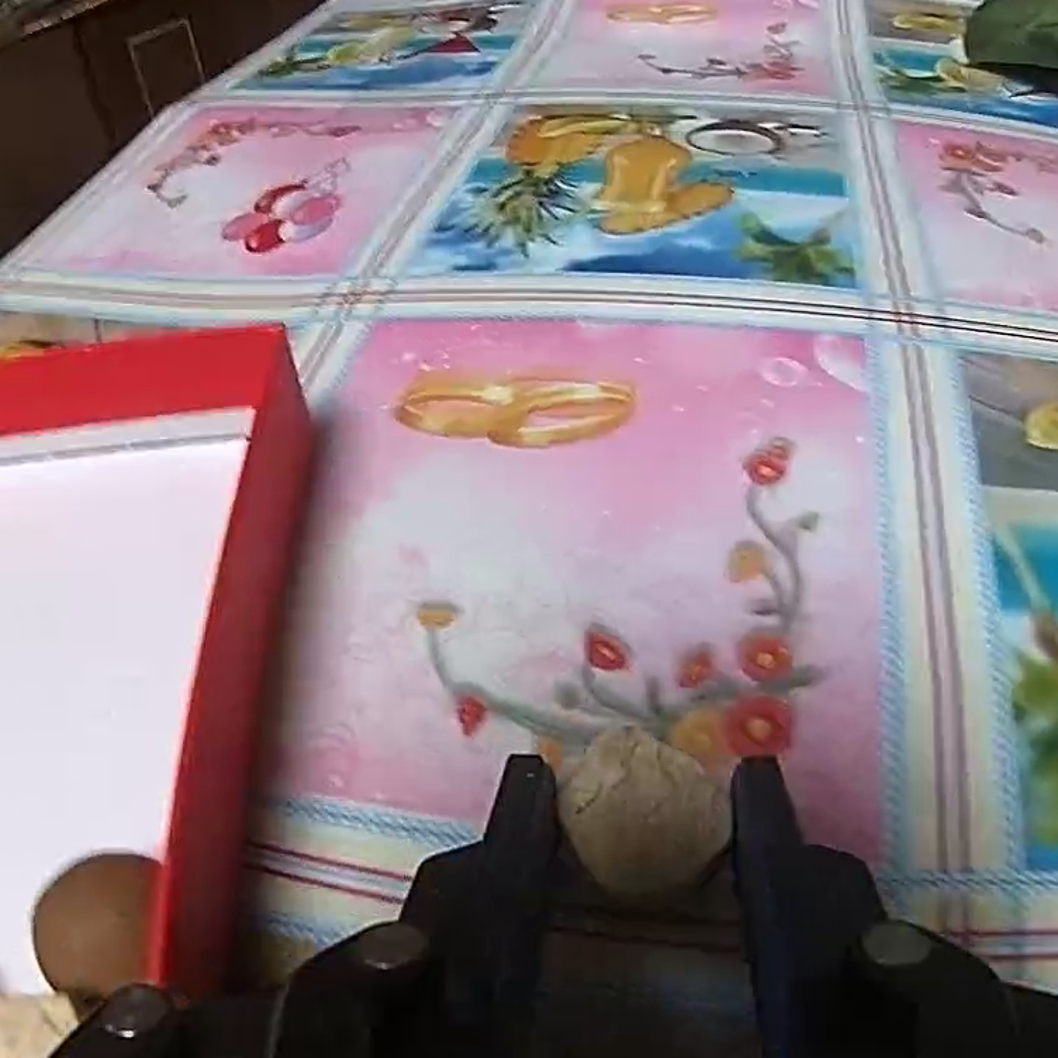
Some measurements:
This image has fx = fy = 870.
Find the depth of the red tray. Use cm. Leave out the unit.

14.8

Do you know how wide the pale beige round slice is (cm)? Leave out the unit.

2.3

Distance from the patterned tablecloth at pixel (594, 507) to the red tray at pixel (270, 591) (cm)? Leave out the unit.

6.4

What is the depth value of the brown round fruit (cm)? Leave out the unit.

9.4

What's the spatial distance between the brown round fruit at pixel (94, 922) and the pale beige round slice at pixel (643, 819) (cm)? Leave out the unit.

7.9

